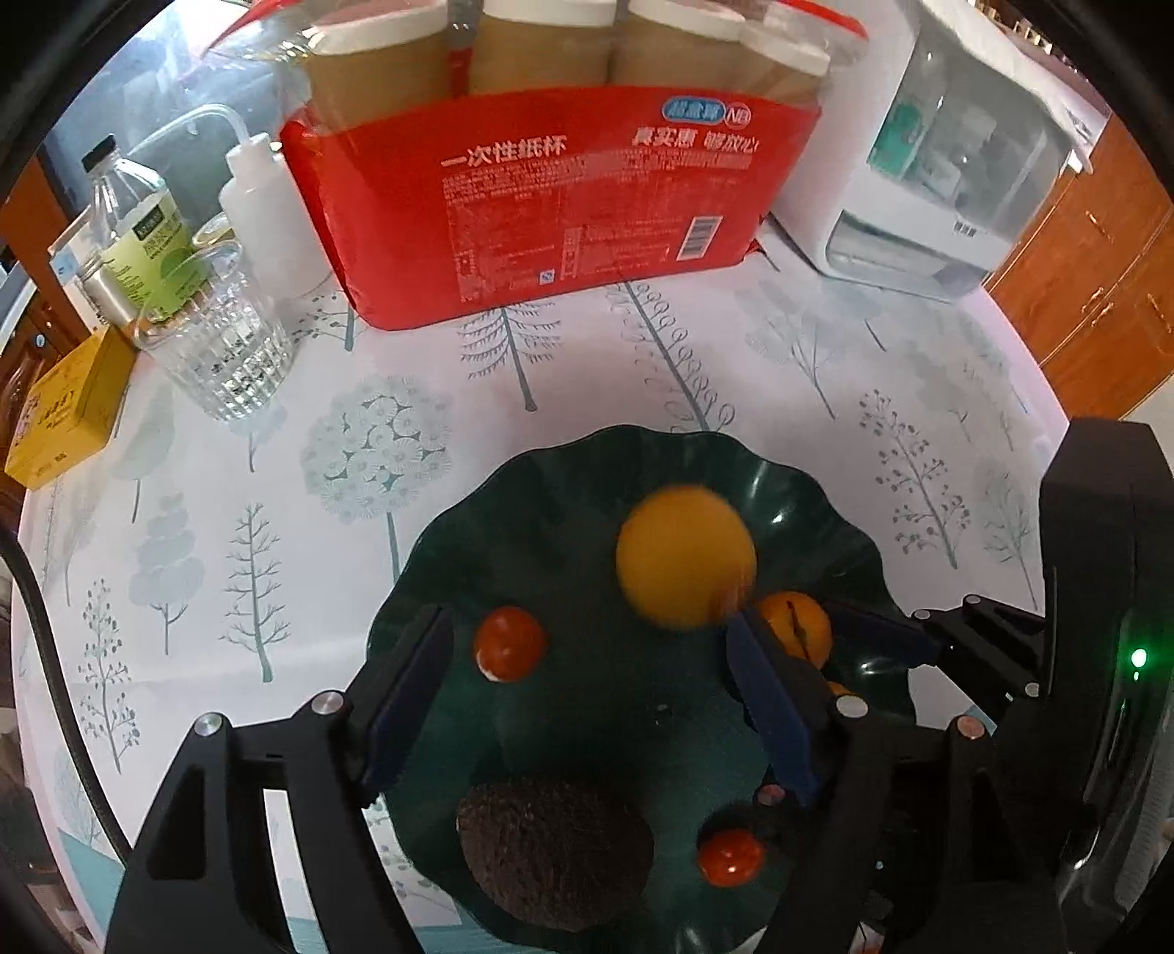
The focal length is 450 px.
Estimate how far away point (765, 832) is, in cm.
15.0
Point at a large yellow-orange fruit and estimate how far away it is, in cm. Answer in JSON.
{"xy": [687, 564], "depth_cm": 14.8}
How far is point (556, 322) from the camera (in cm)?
26.0
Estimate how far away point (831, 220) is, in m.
0.248
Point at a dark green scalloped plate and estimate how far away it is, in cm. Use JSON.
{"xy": [625, 704], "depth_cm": 17.4}
